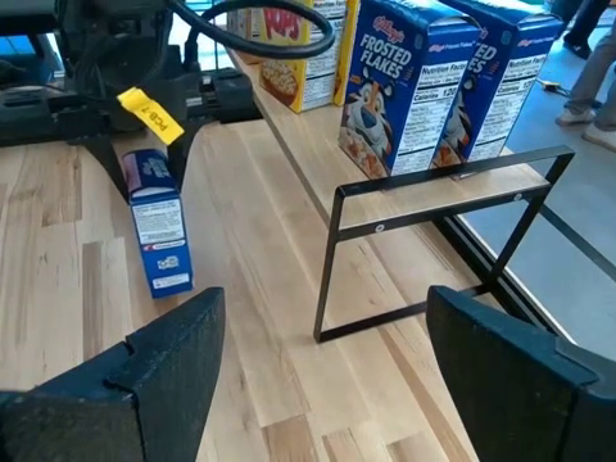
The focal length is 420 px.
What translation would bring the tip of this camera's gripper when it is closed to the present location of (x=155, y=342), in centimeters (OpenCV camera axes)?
(-3.4, 0.1, -3.6)

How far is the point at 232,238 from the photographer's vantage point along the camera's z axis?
48.0 centimetres

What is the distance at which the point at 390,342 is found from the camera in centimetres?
40.3

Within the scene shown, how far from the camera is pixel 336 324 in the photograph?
0.411 meters

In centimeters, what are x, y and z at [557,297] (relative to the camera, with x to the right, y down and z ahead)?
(95.2, 25.3, 161.5)

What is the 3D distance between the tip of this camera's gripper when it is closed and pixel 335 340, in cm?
30.2

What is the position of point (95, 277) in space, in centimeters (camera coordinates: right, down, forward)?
(-22.0, 4.9, 42.2)

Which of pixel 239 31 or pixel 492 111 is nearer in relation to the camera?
pixel 492 111

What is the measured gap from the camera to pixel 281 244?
0.481 metres

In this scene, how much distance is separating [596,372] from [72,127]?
327mm

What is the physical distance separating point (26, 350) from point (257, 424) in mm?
217

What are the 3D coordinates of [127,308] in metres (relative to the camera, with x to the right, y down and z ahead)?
(-0.177, 0.076, 0.400)

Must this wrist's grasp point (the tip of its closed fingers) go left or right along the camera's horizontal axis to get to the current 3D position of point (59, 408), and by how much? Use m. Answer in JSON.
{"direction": "left", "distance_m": 0.033}

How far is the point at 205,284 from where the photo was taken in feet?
1.411

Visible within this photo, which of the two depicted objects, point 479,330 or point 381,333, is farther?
point 381,333

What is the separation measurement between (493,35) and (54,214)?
0.482 m

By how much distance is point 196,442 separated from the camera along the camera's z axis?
8.5 cm

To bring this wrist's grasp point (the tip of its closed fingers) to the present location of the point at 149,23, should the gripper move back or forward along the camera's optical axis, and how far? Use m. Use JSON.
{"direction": "forward", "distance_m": 0.162}

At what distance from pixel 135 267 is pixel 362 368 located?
25.5cm

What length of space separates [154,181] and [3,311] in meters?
0.209

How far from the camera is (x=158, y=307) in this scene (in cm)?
40.4

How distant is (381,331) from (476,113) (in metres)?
0.217

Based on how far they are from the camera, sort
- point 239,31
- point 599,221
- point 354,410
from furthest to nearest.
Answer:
point 599,221, point 239,31, point 354,410

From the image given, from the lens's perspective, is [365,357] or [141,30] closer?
[141,30]

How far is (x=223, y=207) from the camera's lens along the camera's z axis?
517 mm

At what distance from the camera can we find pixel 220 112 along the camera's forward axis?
336 mm

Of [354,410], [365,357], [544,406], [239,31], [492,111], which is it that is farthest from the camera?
[239,31]
